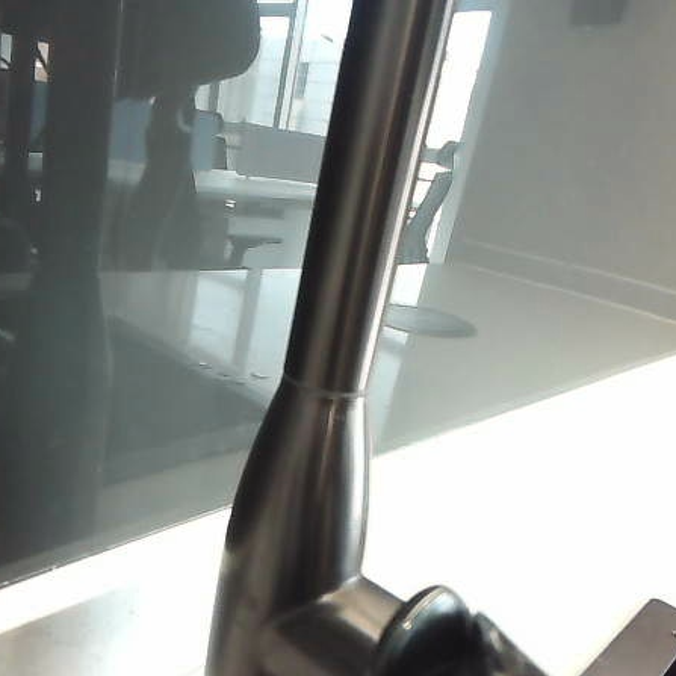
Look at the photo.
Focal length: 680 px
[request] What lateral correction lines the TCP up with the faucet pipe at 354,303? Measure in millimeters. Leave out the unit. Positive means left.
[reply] -31
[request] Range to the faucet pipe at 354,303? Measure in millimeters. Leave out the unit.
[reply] 169
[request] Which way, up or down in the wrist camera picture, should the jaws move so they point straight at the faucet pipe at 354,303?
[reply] up
